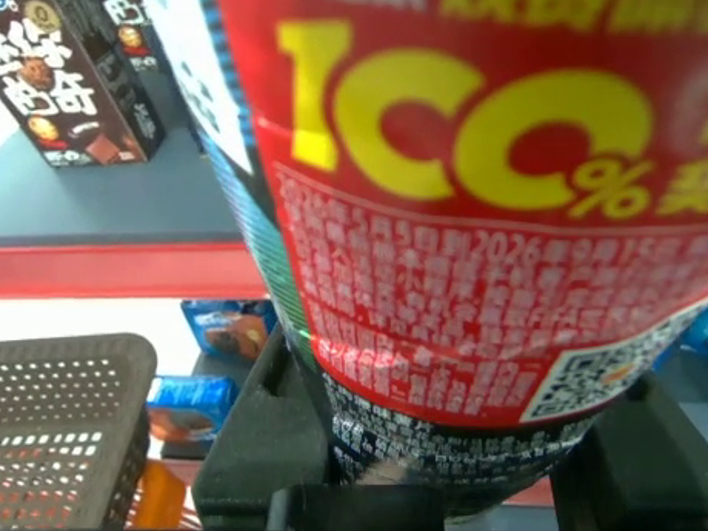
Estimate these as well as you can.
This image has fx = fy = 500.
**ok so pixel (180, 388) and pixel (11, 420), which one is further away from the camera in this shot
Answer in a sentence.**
Pixel (180, 388) lies farther out.

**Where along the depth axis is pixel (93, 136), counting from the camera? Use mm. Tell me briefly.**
About 387 millimeters from the camera.

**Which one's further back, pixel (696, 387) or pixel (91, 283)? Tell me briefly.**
pixel (696, 387)

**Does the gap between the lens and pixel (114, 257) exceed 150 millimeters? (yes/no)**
yes

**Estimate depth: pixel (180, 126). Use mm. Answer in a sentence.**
That's 414 millimeters.

